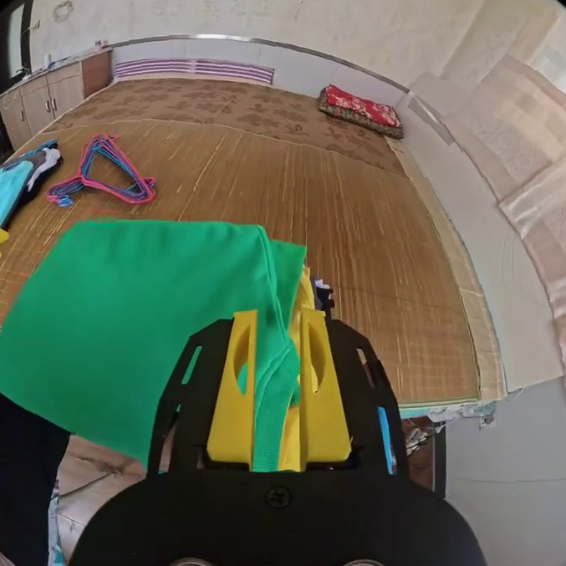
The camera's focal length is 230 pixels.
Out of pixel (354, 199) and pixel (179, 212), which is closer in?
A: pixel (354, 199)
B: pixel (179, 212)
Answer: B
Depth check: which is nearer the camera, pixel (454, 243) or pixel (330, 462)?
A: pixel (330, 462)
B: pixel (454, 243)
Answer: A
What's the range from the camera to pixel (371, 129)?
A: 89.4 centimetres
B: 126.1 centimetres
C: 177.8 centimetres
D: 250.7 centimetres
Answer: B
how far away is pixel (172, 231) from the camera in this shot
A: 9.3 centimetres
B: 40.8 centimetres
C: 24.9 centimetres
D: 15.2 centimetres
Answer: C
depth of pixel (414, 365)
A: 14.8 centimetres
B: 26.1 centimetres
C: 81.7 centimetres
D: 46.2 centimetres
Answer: D
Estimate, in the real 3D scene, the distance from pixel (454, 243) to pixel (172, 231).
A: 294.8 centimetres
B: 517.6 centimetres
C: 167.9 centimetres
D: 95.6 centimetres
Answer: D
